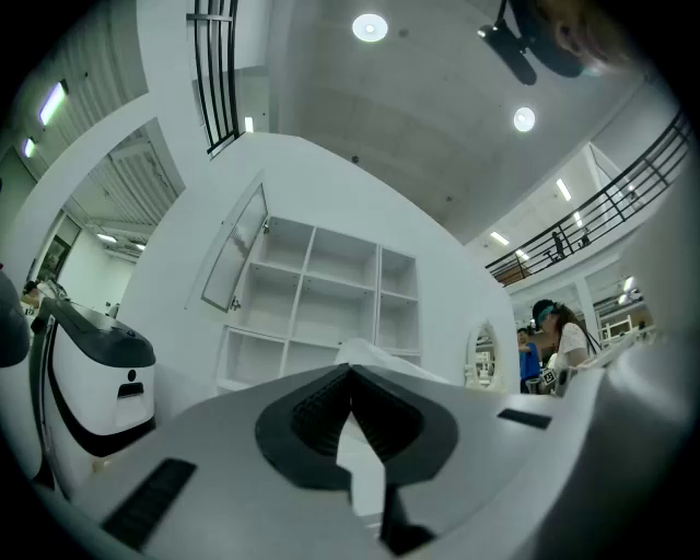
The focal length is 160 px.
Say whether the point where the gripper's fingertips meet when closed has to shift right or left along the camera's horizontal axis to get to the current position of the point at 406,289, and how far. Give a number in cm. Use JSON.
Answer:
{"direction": "right", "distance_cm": 37.3}

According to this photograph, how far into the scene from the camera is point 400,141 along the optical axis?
3.168m

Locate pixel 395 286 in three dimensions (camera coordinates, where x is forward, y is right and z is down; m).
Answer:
(1.206, 0.339, 0.039)

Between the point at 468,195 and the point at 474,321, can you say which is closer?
the point at 474,321

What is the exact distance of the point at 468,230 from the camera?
186.27 inches

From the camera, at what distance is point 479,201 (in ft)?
12.706

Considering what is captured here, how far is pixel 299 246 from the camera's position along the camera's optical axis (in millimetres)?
1115

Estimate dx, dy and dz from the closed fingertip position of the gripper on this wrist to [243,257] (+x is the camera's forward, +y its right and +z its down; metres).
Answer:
(0.557, -0.490, -0.159)

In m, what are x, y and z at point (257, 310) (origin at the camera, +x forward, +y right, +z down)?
(0.885, -0.541, 0.172)

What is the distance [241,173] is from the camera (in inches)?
51.80

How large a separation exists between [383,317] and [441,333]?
54.9 centimetres

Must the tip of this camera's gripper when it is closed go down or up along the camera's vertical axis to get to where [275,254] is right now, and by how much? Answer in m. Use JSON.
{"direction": "up", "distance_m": 0.232}

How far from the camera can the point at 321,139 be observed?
3.357 m

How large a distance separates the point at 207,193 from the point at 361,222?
4.823 feet

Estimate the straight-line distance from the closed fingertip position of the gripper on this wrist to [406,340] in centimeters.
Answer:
95.4

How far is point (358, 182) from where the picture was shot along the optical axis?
1.685m

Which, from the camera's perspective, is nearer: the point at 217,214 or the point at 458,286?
the point at 217,214

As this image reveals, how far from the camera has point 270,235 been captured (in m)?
1.003

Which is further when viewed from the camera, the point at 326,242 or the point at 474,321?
the point at 474,321

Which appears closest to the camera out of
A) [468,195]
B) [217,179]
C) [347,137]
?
[217,179]

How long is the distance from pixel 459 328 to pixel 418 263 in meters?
0.771

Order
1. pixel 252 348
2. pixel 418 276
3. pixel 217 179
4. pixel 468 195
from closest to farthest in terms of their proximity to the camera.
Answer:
pixel 252 348 → pixel 418 276 → pixel 217 179 → pixel 468 195

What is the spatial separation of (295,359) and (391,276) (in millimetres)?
864

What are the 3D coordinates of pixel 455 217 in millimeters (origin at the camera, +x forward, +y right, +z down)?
(4530, 3348, -2029)

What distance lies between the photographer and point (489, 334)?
1304mm

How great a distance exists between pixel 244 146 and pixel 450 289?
114.25 inches

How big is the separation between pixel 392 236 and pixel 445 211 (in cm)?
436.9
